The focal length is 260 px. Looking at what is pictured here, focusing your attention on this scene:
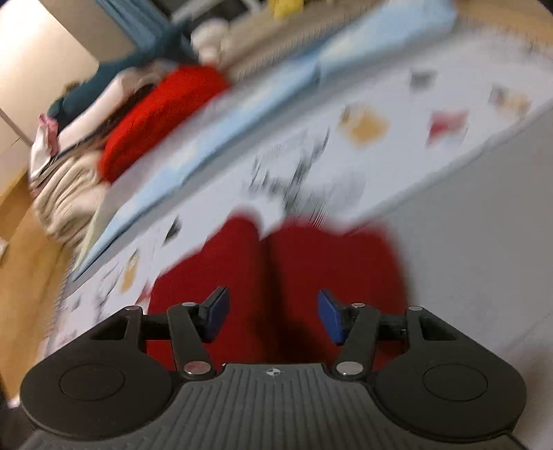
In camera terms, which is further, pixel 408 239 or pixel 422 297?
pixel 408 239

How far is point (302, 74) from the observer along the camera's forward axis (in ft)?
1.91

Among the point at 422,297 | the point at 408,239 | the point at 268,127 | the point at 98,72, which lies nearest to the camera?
the point at 422,297

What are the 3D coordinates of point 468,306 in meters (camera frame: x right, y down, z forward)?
(0.161, 0.061, 0.164)

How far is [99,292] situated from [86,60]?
1200 millimetres

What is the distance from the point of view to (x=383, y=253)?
0.23 m

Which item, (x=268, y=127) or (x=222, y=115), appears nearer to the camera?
(x=268, y=127)

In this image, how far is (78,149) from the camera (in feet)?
2.62

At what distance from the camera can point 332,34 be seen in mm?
802

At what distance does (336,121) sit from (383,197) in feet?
0.71

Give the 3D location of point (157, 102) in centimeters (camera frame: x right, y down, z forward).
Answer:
(-37.2, -41.6, 68.6)

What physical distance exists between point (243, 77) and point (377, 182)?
1055 millimetres

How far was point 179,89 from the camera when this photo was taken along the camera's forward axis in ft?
2.27

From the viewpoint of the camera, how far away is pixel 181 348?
6.5cm

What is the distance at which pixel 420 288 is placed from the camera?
20.0 centimetres

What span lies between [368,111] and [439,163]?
0.612 feet

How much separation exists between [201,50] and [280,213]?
1.14 metres

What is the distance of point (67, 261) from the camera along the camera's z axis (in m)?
1.08

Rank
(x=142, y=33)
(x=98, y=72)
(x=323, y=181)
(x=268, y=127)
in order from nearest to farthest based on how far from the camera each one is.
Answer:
(x=323, y=181) < (x=268, y=127) < (x=98, y=72) < (x=142, y=33)

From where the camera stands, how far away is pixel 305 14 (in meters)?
0.88

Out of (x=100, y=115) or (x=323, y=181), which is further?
(x=100, y=115)

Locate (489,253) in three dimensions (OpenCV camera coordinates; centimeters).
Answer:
(19.4, 1.8, 17.3)

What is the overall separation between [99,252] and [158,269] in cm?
54.2
